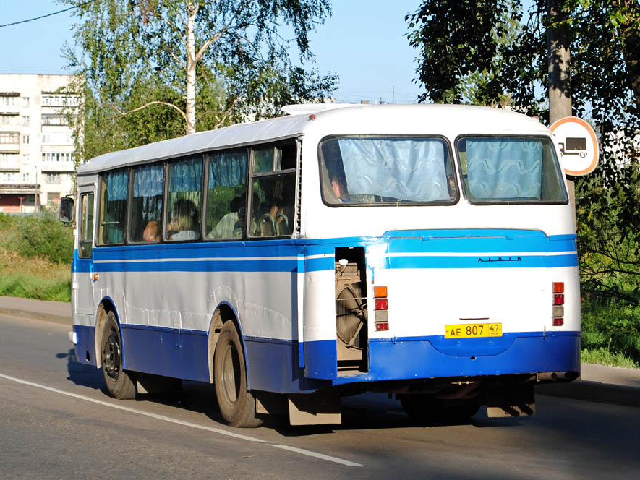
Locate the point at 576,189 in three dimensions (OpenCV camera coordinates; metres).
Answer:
(4.21, -0.83, 18.49)

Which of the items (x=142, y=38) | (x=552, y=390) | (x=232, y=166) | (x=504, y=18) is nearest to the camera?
(x=232, y=166)

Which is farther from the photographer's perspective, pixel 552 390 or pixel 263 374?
pixel 552 390

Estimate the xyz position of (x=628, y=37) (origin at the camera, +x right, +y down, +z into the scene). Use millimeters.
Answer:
(3720, -2435, 13525)

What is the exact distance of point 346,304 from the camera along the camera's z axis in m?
9.13

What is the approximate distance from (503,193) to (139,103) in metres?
24.4

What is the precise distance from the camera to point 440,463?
27.5 feet

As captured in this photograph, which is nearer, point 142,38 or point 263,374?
point 263,374

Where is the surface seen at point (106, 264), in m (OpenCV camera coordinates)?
(-2.58, 0.30, 13.67)

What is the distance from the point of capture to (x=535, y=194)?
31.5 ft

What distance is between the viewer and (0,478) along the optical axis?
7.78m

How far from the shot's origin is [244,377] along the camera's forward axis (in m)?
10.2

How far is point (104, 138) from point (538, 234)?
81.1ft

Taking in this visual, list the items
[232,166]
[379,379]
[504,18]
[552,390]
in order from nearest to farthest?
[379,379]
[232,166]
[552,390]
[504,18]

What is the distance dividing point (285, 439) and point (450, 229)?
7.61 ft

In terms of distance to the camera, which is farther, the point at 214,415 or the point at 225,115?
the point at 225,115

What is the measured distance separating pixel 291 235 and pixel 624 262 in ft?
30.9

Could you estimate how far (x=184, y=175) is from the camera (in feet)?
38.2

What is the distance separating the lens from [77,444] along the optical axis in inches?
370

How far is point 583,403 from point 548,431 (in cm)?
226

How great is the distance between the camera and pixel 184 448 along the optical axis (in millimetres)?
9157

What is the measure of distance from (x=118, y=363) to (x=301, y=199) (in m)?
5.03

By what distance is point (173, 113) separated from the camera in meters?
33.4
